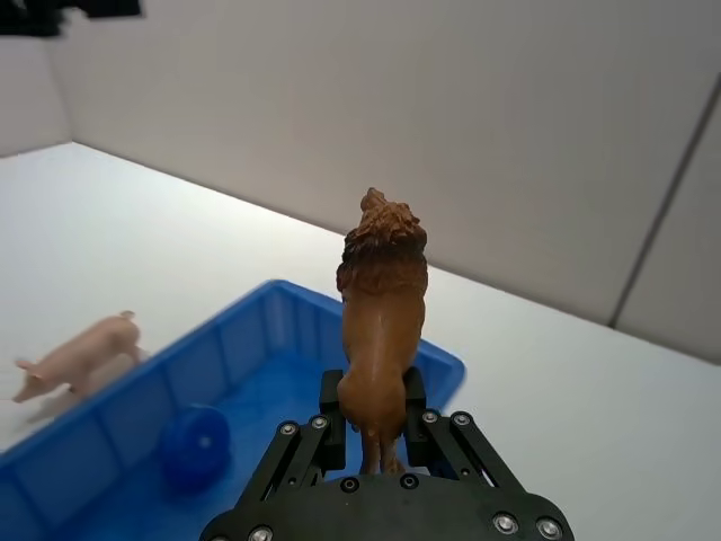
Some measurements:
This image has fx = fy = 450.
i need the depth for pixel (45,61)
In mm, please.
739 millimetres.

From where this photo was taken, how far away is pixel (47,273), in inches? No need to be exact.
19 inches.

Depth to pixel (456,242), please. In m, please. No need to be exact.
0.51 metres.

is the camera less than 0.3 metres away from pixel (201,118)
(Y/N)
N.

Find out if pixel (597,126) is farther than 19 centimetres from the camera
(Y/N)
Y.

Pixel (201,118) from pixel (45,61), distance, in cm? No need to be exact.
35 centimetres.

